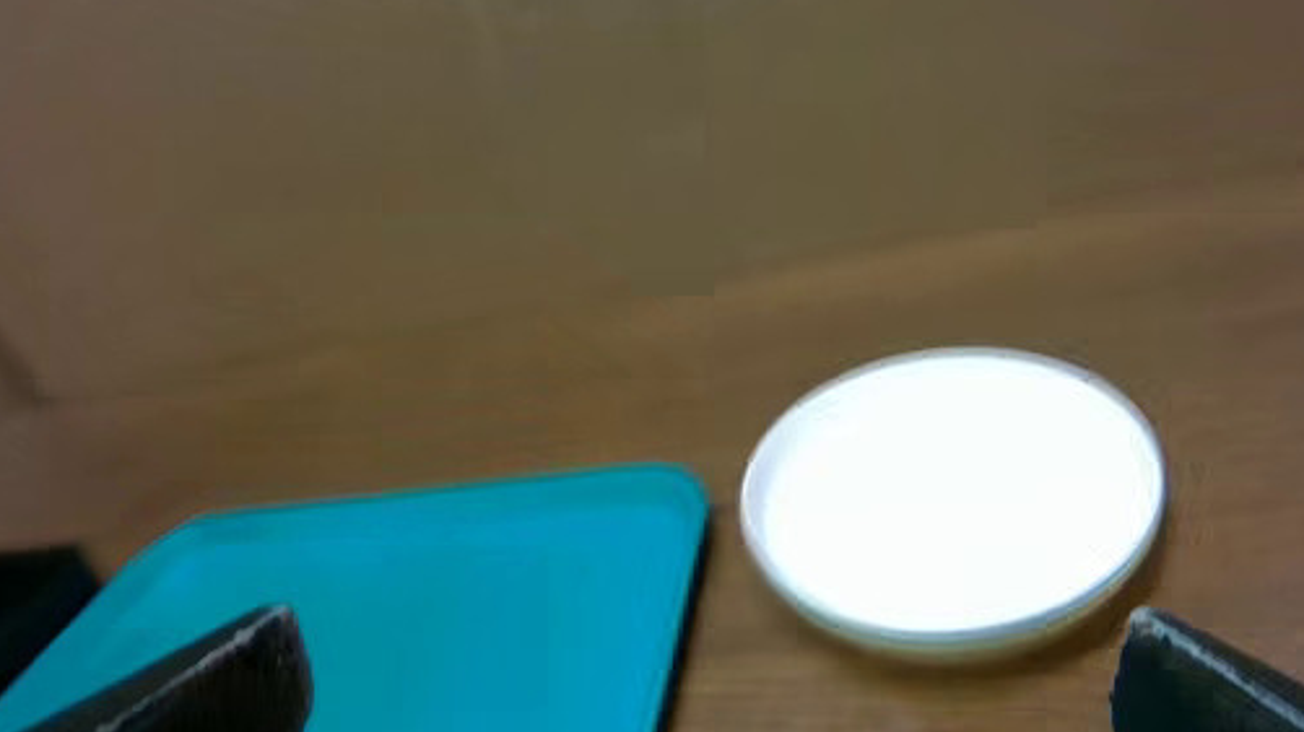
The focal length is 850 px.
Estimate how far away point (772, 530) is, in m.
0.398
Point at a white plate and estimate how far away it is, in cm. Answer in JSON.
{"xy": [954, 478], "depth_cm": 40.9}
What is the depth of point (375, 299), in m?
0.776
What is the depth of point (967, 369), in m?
0.448
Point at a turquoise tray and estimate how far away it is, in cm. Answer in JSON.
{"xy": [487, 595], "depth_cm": 44.5}
